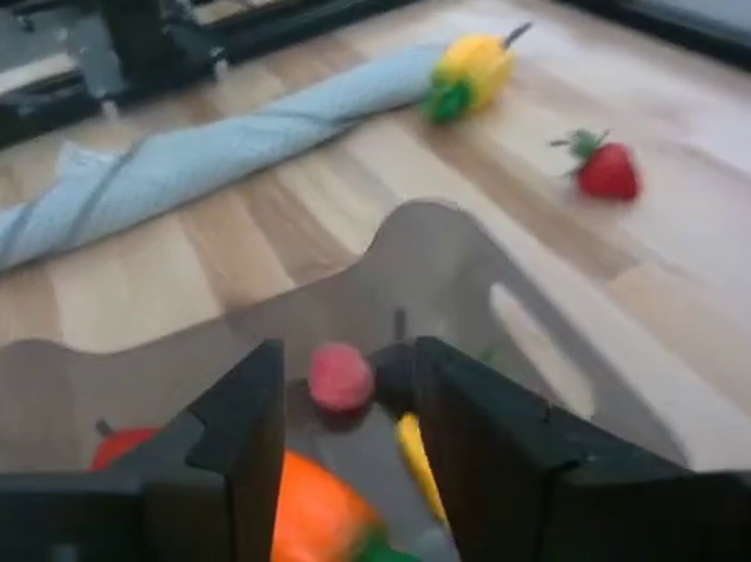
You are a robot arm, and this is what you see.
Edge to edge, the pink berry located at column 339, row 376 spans 3 centimeters.
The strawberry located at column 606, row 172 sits 30 centimeters from the camera.
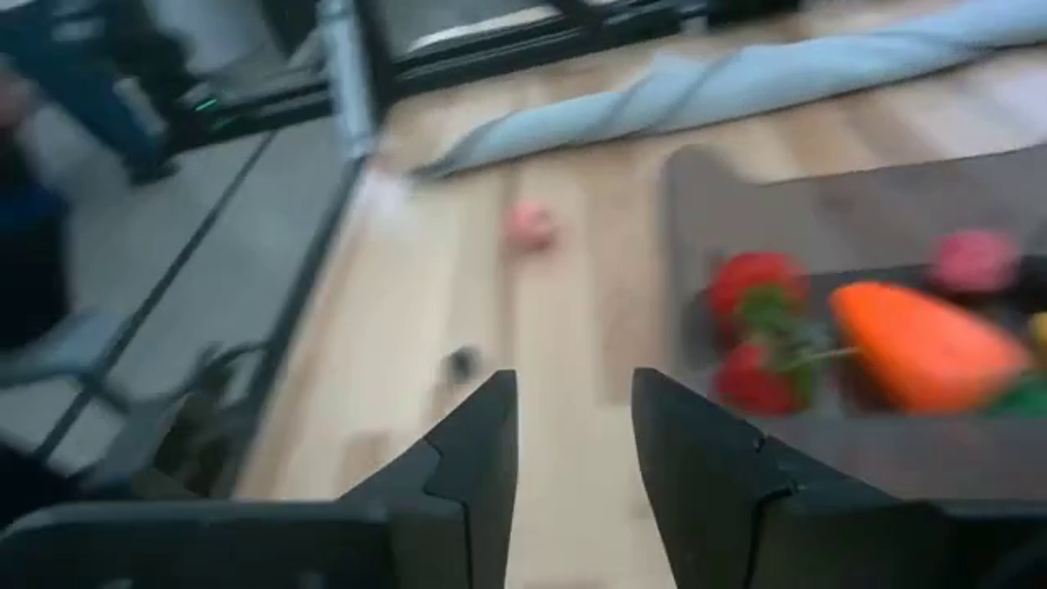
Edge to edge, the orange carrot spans 4 centimeters.
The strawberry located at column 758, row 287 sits 23 centimeters from the camera.
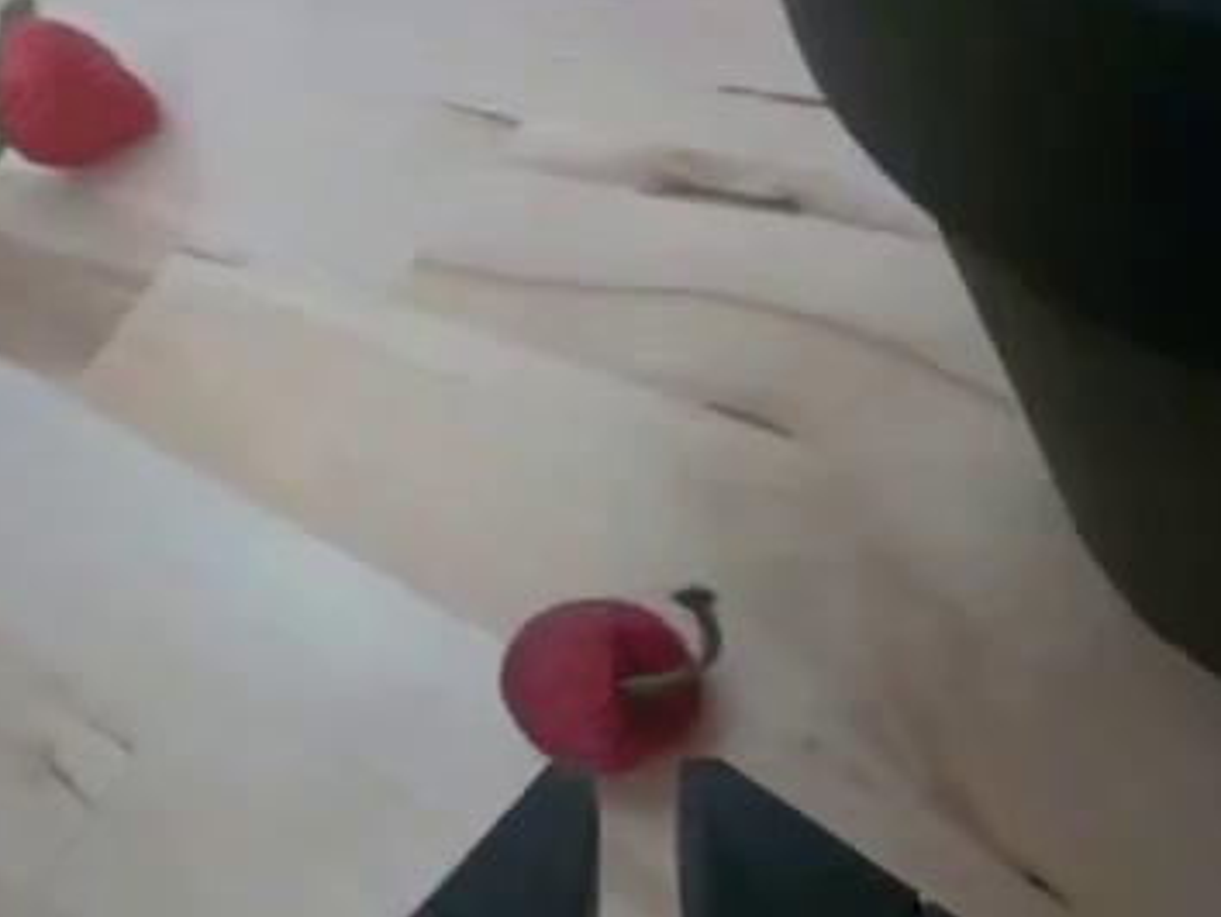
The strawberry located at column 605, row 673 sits 13 centimeters from the camera.
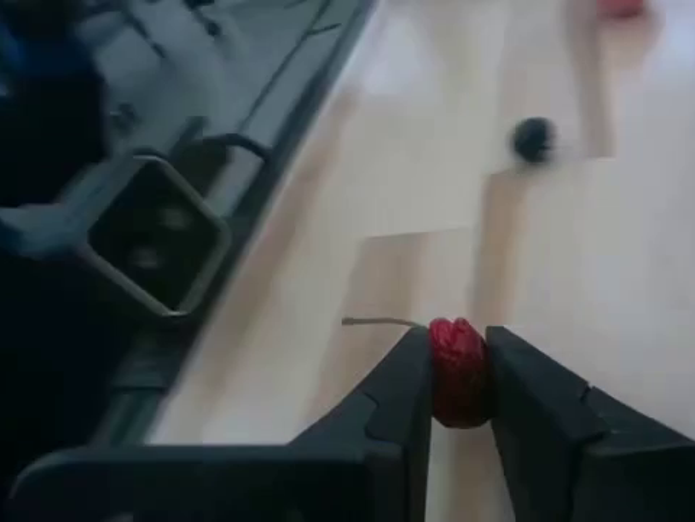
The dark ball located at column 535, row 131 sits 16 centimeters from the camera.
